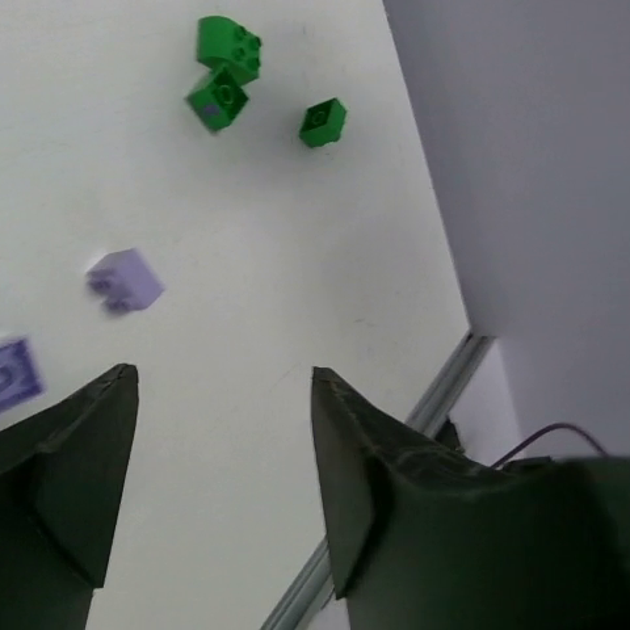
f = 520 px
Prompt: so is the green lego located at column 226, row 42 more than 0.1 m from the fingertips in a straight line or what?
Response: yep

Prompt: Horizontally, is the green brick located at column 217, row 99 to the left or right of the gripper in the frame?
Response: left

